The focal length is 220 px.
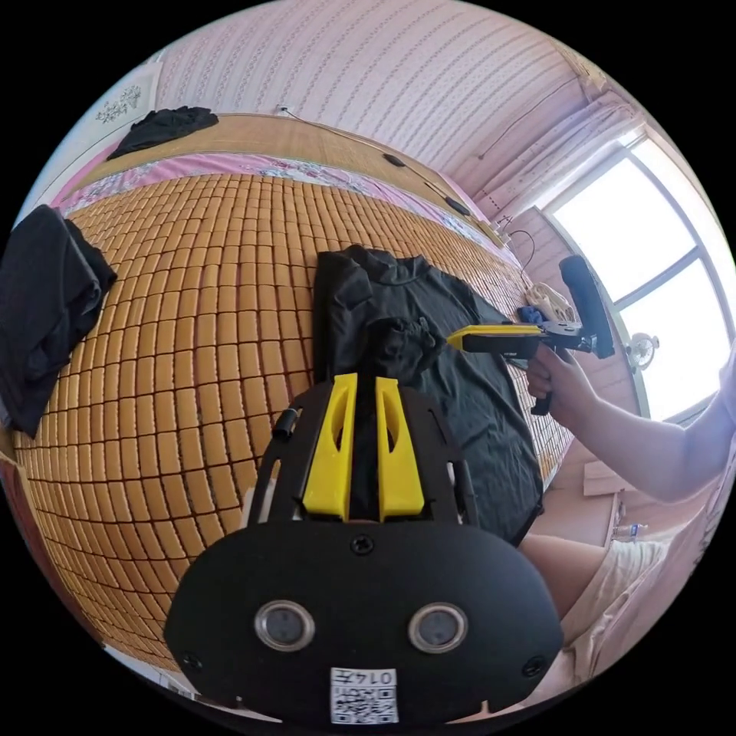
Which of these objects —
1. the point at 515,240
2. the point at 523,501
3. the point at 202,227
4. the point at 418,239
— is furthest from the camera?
the point at 515,240

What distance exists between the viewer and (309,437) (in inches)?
3.18

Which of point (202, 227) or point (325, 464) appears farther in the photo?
point (202, 227)

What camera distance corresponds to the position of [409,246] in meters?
0.45

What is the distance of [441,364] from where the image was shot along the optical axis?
1.133 feet

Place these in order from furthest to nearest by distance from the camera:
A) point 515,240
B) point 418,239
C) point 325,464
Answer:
point 515,240
point 418,239
point 325,464

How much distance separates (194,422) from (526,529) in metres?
0.61

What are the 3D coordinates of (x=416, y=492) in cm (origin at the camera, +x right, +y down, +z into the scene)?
(1.5, 3.9, 6.4)

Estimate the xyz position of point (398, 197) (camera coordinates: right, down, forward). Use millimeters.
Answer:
(88, -576, 557)

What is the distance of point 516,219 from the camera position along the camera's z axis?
52.95 inches

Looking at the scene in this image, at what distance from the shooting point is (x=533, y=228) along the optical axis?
1254 millimetres

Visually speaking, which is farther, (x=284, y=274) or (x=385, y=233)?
(x=385, y=233)

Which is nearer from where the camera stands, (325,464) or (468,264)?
(325,464)

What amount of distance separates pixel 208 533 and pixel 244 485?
0.213 feet

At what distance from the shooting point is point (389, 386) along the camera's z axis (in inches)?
4.48

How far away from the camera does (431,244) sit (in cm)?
51.2

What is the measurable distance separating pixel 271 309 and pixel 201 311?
8.6 cm

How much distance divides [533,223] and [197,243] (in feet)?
7.31

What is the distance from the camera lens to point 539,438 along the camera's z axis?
0.46 m

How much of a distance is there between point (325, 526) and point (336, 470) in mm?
23

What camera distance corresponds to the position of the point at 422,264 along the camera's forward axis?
412 millimetres

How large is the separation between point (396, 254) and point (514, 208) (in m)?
1.84

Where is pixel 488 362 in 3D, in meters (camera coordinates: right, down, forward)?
(0.255, -0.027, 0.426)
